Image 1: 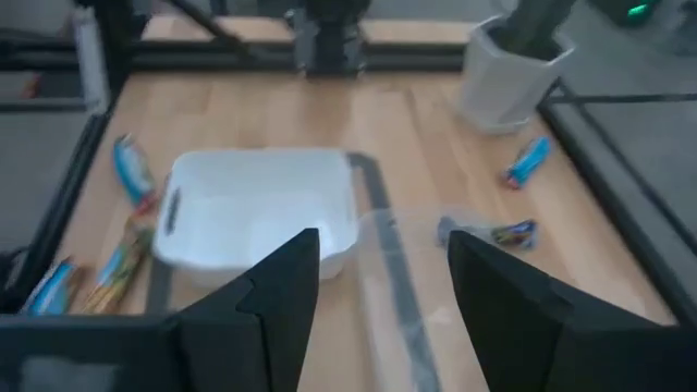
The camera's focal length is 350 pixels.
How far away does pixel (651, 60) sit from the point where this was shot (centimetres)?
approximately 245.4cm
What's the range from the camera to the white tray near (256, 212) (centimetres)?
approximately 45.2cm
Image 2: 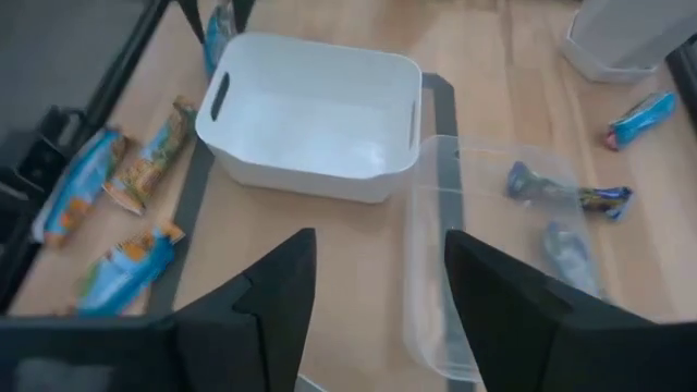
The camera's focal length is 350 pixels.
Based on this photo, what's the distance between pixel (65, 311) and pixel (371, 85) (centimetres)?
approximately 36.3cm
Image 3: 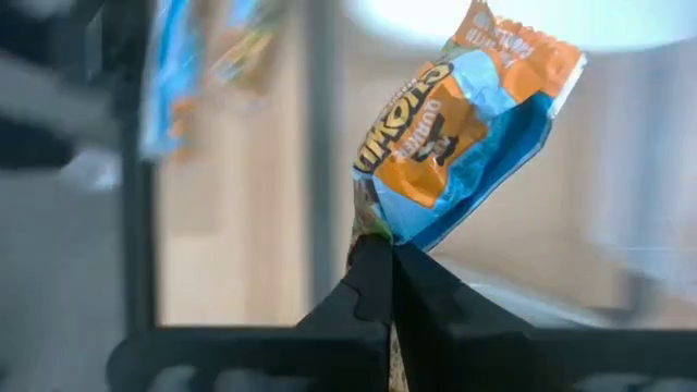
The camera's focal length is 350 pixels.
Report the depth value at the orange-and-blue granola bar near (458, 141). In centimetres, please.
approximately 9.2cm
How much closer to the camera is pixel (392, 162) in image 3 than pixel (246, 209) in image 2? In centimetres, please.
26.7cm
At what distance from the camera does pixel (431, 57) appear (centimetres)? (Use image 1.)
approximately 69.1cm
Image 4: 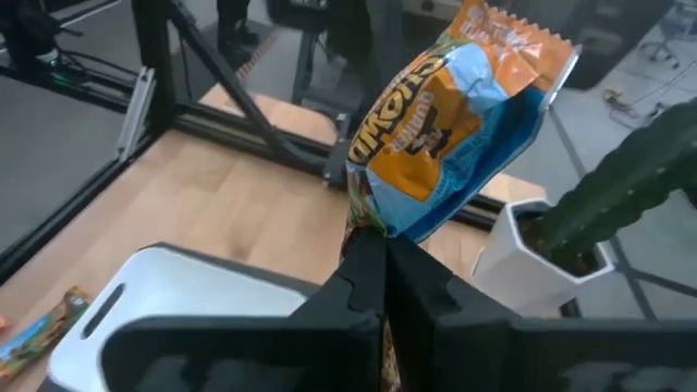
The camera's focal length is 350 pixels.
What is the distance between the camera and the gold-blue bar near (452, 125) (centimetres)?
approximately 9.2cm
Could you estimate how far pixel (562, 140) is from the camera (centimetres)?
approximately 277.7cm
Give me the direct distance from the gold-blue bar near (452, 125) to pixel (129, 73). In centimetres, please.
approximately 78.0cm
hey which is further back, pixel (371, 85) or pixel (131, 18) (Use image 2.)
pixel (131, 18)
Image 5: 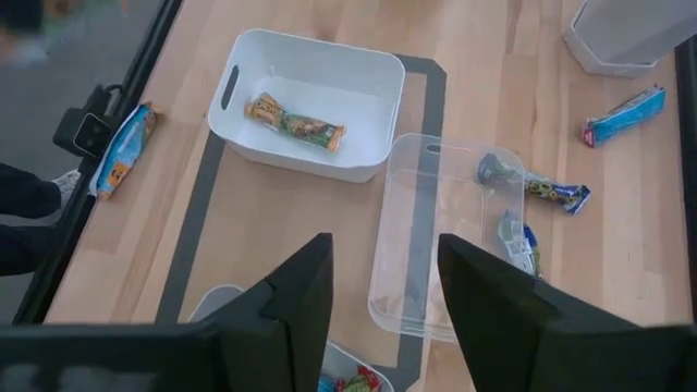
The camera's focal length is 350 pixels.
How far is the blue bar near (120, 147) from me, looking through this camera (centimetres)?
approximately 42.7cm
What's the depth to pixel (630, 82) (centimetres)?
approximately 48.8cm
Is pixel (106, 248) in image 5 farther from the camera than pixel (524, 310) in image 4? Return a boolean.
false
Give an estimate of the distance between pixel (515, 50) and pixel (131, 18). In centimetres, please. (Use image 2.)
approximately 52.5cm
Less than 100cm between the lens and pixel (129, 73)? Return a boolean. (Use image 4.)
true
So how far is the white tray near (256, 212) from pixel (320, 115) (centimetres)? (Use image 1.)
approximately 21.3cm
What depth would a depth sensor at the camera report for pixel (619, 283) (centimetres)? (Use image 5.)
approximately 41.1cm
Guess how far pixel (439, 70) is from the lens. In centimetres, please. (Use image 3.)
approximately 9.2cm
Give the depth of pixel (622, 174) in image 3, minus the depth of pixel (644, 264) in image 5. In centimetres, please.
-12.3cm
